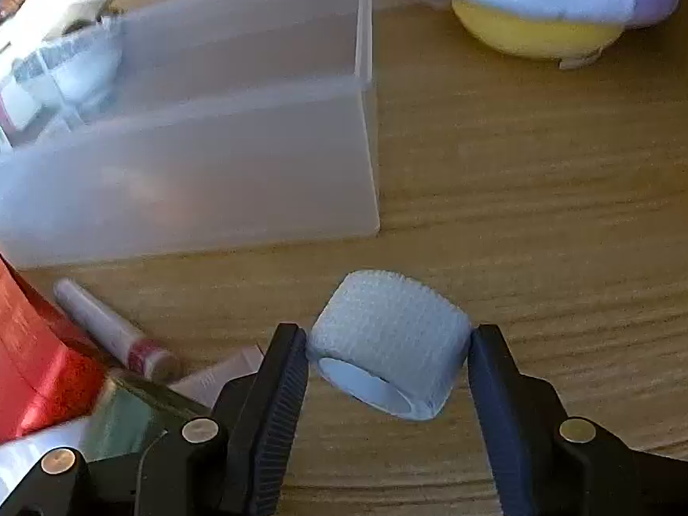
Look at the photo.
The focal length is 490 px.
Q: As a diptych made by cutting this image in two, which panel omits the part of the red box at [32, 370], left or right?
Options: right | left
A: right
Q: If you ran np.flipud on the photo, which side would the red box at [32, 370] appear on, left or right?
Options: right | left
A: left
